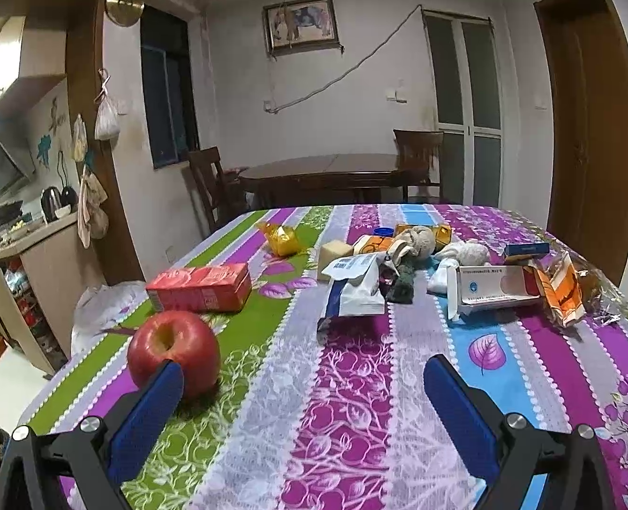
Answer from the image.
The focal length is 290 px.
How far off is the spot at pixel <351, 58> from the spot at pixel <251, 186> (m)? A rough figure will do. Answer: The distance separating the spot at pixel <251, 186> and the spot at pixel <351, 58> is roughly 1.54 m.
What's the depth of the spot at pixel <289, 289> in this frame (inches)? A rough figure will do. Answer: From where the picture was taken, the spot at pixel <289, 289> is about 15 in away.
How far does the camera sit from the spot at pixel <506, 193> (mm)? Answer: The spot at pixel <506, 193> has a depth from the camera of 2211 mm.
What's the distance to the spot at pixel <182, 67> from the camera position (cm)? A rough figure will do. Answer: The spot at pixel <182, 67> lies at roughly 193 cm from the camera.
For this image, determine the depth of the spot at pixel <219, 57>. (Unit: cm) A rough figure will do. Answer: From where the picture was taken, the spot at pixel <219, 57> is about 207 cm away.
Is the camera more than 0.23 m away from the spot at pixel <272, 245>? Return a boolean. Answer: true
